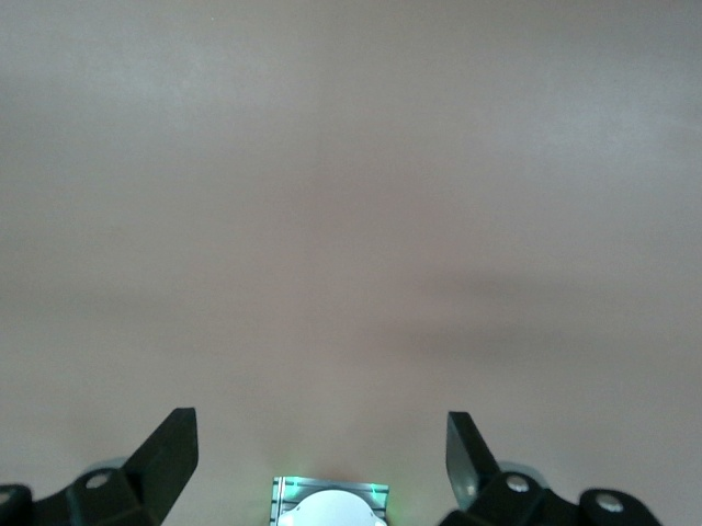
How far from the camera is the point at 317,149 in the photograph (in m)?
0.576

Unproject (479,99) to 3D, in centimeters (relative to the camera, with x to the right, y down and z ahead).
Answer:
(16.9, -22.2, 56.5)

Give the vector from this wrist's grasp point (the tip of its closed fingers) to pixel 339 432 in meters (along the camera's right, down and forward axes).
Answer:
(-0.013, 0.214, 0.526)

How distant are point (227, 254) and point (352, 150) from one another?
23.1 centimetres

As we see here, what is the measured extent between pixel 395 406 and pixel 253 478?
0.889 ft

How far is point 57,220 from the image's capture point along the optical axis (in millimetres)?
591

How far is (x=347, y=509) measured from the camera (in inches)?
26.98

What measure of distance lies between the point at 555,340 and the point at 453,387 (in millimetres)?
174

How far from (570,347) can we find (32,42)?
86.3cm

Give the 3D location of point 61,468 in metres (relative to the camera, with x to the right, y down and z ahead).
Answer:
(-0.481, 0.337, 0.693)

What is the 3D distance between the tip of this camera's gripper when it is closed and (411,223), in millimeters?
467

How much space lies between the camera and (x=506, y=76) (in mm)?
558

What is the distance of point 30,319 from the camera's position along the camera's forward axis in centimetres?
62.7

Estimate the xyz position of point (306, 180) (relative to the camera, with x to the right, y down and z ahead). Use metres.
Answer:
(-0.065, -0.117, 0.586)

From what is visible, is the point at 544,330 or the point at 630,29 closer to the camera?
the point at 630,29

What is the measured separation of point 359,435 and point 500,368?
252mm

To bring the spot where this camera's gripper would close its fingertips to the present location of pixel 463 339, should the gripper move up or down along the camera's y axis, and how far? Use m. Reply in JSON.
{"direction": "down", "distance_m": 0.055}

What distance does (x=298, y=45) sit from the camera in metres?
0.543

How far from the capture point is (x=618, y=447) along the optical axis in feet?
2.332

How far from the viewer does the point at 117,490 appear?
0.103 metres

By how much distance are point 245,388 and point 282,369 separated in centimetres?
6.8

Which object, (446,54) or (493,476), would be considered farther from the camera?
(446,54)

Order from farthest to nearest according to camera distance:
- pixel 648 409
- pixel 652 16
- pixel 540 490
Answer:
pixel 648 409 > pixel 652 16 > pixel 540 490

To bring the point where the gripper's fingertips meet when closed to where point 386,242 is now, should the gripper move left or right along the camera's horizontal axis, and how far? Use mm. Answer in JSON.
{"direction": "right", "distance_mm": 58}

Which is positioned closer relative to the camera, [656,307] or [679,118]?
[679,118]

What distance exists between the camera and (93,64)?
21.34 inches

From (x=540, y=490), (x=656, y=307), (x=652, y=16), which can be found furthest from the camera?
(x=656, y=307)
